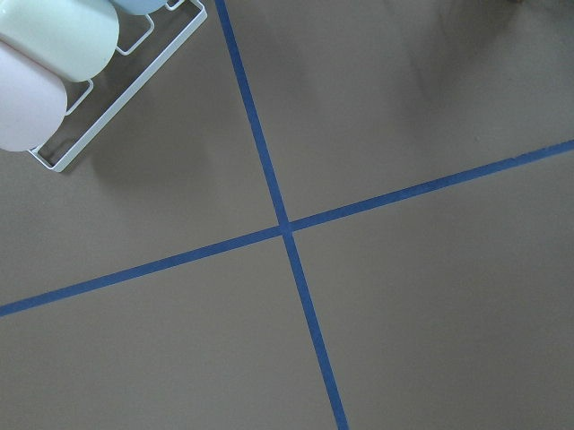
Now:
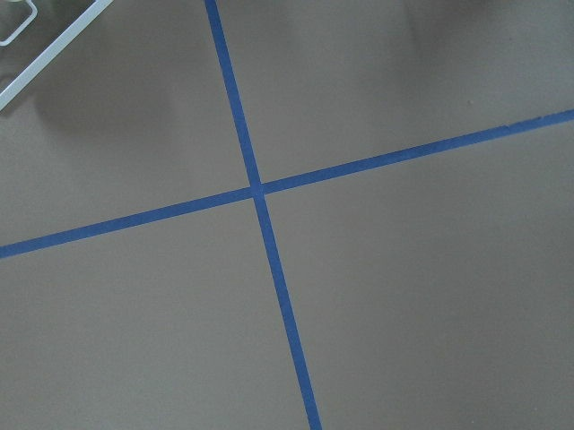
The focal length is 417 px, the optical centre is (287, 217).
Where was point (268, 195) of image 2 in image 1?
[295, 232]
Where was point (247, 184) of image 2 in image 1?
[277, 223]
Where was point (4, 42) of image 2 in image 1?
[67, 112]
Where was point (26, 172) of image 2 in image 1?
[85, 221]
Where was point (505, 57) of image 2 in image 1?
[506, 96]
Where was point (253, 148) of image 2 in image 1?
[280, 190]
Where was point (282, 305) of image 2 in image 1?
[312, 333]
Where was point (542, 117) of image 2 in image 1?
[546, 148]
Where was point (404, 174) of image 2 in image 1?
[419, 207]
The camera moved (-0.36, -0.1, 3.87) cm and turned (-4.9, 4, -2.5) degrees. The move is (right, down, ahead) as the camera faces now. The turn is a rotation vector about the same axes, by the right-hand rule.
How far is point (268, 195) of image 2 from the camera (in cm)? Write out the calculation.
In image 1: (295, 232)
Lens distortion: small
Without the rotation = (295, 232) rotated by (4.9, -4, 2.5) degrees = (266, 196)
Disparity in x = 266 - 268 = -2 px, too small to triangulate
Depth ≈ 36.5 cm
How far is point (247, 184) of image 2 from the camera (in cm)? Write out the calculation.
In image 1: (277, 223)
Lens distortion: small
Without the rotation = (277, 223) rotated by (4.9, -4, 2.5) degrees = (248, 186)
Disparity in y = 186 - 184 = 2 px, too small to triangulate
Depth ≈ 36.4 cm
